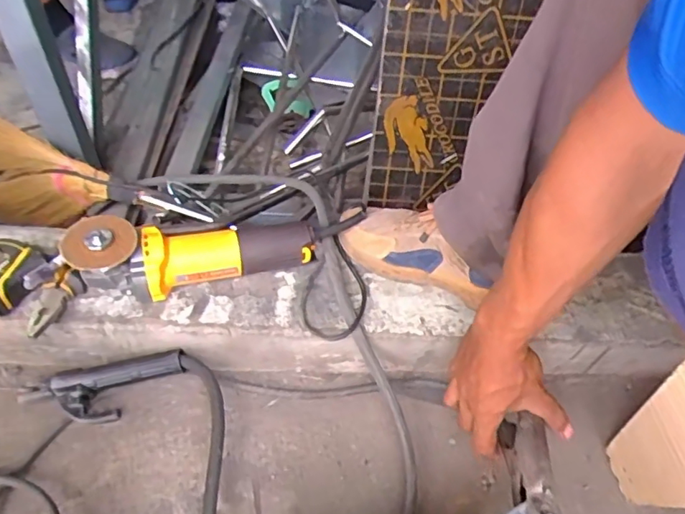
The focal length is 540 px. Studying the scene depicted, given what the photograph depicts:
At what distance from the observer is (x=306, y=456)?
2.100 ft

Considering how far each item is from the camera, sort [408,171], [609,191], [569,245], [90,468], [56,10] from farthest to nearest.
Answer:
1. [56,10]
2. [408,171]
3. [90,468]
4. [569,245]
5. [609,191]

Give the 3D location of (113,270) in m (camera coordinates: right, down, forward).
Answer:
(-0.245, 0.014, 0.579)

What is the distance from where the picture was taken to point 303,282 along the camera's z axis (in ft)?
2.215

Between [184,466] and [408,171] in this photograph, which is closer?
[184,466]

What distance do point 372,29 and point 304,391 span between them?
2.757 ft

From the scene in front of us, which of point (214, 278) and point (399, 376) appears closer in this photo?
point (214, 278)

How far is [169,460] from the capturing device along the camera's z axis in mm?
625

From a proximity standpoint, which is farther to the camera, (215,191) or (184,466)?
(215,191)

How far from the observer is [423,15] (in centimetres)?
62.4

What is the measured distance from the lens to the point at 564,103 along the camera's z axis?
413mm

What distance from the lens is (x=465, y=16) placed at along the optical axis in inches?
24.51

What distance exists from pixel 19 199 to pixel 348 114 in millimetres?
632

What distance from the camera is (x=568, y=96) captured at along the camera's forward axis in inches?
16.06

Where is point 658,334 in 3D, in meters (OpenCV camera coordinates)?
(0.392, 0.096, 0.670)

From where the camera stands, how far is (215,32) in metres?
1.606

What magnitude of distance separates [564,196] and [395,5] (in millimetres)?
383

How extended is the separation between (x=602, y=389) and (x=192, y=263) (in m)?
0.545

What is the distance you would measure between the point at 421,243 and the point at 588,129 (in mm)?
334

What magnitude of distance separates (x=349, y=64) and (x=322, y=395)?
90.6cm

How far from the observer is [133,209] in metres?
0.916

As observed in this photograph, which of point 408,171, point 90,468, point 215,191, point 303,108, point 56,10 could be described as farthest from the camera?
point 56,10

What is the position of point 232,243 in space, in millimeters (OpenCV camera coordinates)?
(-131, -16, 642)
